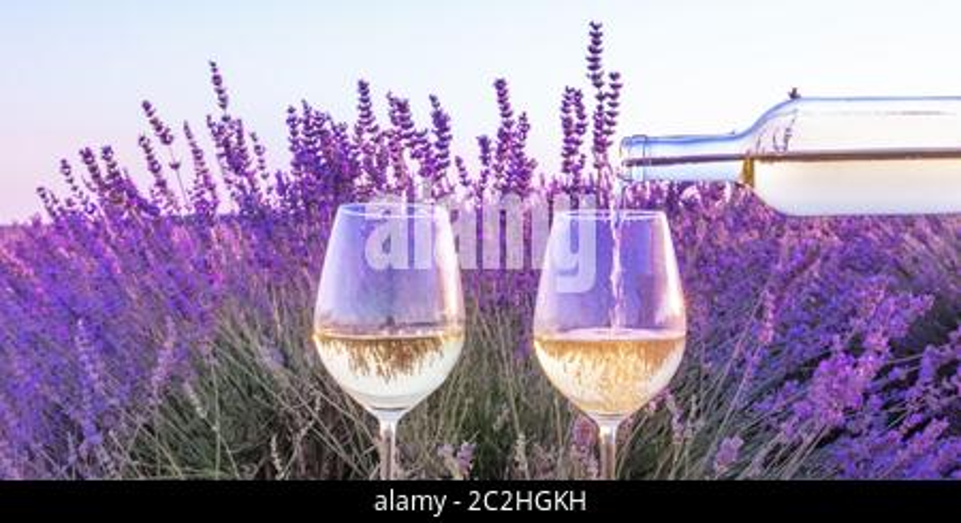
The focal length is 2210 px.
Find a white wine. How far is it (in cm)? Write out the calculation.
Position in the image: (611, 366)
Edges: (543, 368), (680, 363)
Apparent span = sqrt((680 - 543)**2 + (368 - 363)**2) = 137 px
Physical span ~ 7.0 cm
Distance from the camera = focal length * physical span / apparent span = 2210 * 7.0 / 137 = 112.9 cm
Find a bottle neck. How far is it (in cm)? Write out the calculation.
Position in the image: (684, 159)
Edges: (622, 159), (748, 163)
Apparent span = sqrt((748 - 622)**2 + (163 - 159)**2) = 126 px
Physical span ~ 7.5 cm
Distance from the camera = focal length * physical span / apparent span = 2210 * 7.5 / 126 = 131.5 cm
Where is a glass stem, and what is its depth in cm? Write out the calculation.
Position in the image: (387, 445)
Edges: (387, 479), (389, 415)
Apparent span = sqrt((389 - 387)**2 + (479 - 415)**2) = 64 px
Physical span ~ 3.3 cm
Distance from the camera = focal length * physical span / apparent span = 2210 * 3.3 / 64 = 114.0 cm
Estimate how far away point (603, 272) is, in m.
1.132
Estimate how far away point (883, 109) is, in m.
1.350
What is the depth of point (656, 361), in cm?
112.6
